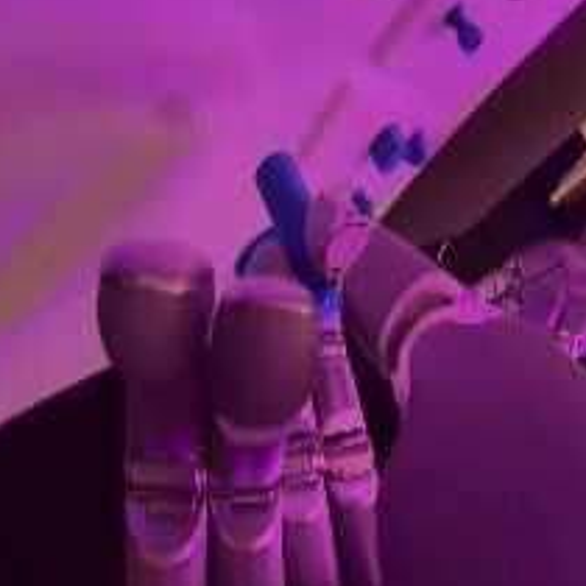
- closest to lens, point (x=202, y=149) or point (x=319, y=129): point (x=202, y=149)
- closest to lens, point (x=191, y=40) or point (x=551, y=311): point (x=191, y=40)
- closest to lens, point (x=325, y=107) or point (x=230, y=113): point (x=230, y=113)
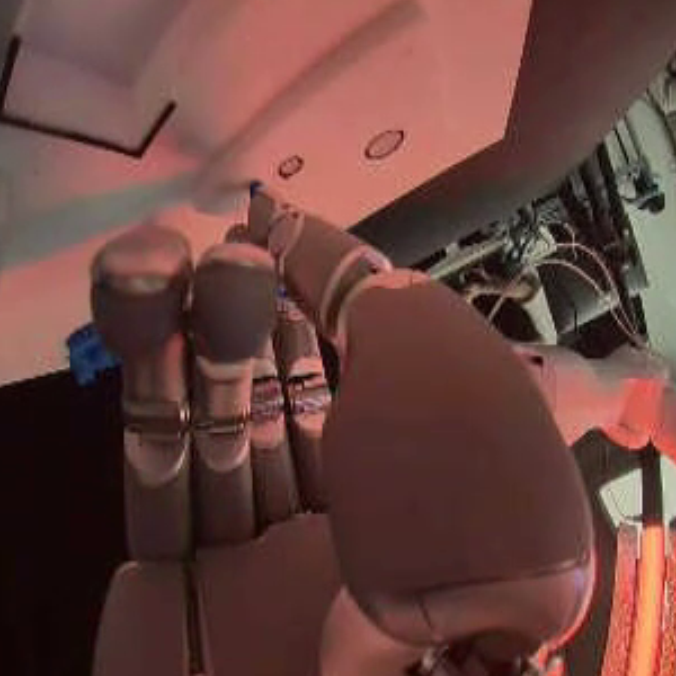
- closest to lens, point (x=228, y=95) or point (x=447, y=190): point (x=228, y=95)
- closest to lens, point (x=305, y=93) or point (x=408, y=95): point (x=305, y=93)
- closest to lens, point (x=499, y=181) or point (x=276, y=91): point (x=276, y=91)
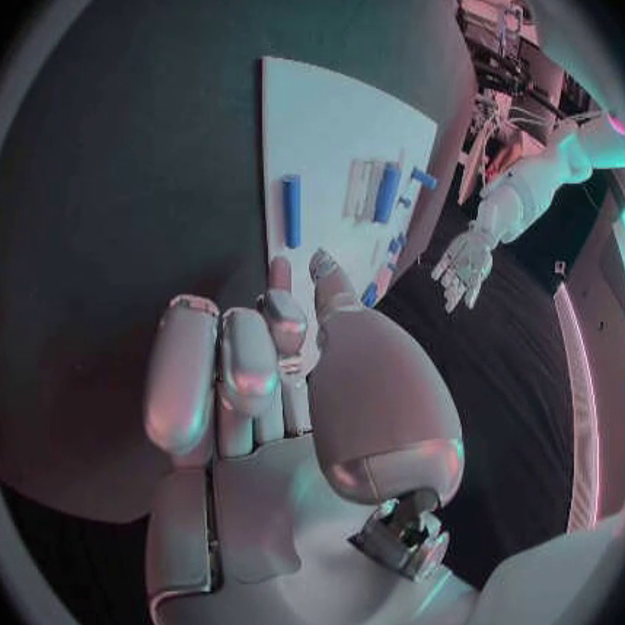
- closest to lens, the slim bar at (x=293, y=210) or point (x=456, y=270): the slim bar at (x=293, y=210)
- closest to lens, point (x=442, y=187) or point (x=185, y=245): point (x=185, y=245)
- closest to lens, point (x=211, y=295) or point (x=201, y=200): point (x=201, y=200)
